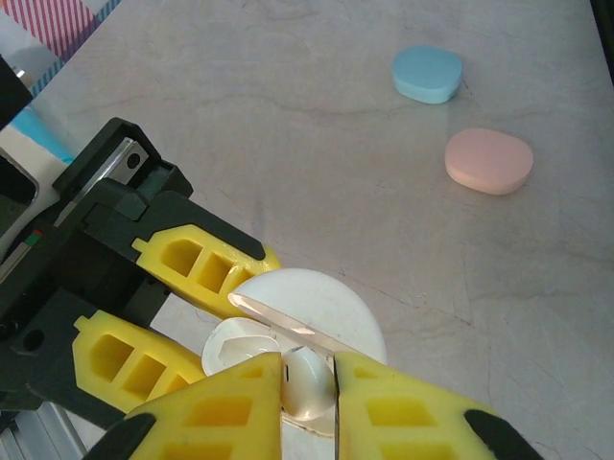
Locate the pale blue oval case at (427, 72) first; is the earbud on its left or right side in the image?
left

Is the pale blue oval case at (427, 72) under 3 cm across? Reply YES or NO.
NO

To put the earbud at the pale blue oval case at (427, 72), which way in the frame must it move? Answer with up or down.
up

Look at the earbud. Is the pale blue oval case at (427, 72) closer to the camera than that, or farther?
farther

